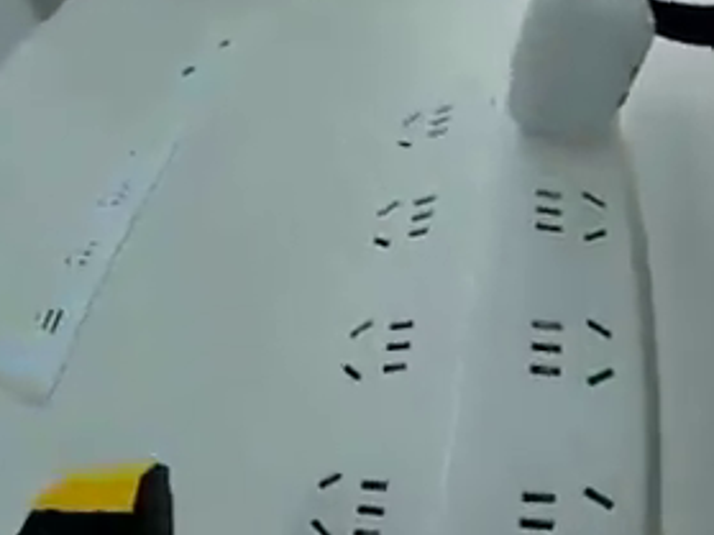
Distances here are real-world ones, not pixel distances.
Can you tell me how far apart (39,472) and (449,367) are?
0.194 meters

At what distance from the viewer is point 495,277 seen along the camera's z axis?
5.72 inches

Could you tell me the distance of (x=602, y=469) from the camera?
0.365 ft

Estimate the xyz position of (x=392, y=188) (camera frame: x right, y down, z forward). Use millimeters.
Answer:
(12, -27, 185)

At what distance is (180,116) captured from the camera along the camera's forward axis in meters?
0.326

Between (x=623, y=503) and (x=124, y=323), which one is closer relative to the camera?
(x=623, y=503)

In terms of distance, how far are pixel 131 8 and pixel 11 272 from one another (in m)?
0.380

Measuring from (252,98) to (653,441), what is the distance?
27.1 centimetres

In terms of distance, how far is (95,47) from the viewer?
49.8 cm

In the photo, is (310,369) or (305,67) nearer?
(310,369)

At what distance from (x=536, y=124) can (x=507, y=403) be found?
0.093m

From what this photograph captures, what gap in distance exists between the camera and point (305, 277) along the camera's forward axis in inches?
8.31

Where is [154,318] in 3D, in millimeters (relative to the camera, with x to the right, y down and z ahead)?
(-90, 23, 228)

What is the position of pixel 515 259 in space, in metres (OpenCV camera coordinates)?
(0.044, -0.002, 0.147)

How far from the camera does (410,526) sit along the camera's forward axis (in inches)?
4.52

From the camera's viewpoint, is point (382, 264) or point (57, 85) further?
point (57, 85)

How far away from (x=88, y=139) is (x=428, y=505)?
0.358 metres

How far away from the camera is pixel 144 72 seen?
1.298 ft

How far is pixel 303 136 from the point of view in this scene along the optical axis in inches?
10.45

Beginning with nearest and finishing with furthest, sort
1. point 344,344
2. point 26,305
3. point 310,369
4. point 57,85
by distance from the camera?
point 344,344 < point 310,369 < point 26,305 < point 57,85

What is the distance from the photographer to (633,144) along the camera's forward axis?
19.3 centimetres

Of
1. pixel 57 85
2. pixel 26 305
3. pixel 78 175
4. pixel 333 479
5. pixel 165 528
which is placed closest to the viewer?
pixel 165 528

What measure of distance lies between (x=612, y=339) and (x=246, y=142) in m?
0.213
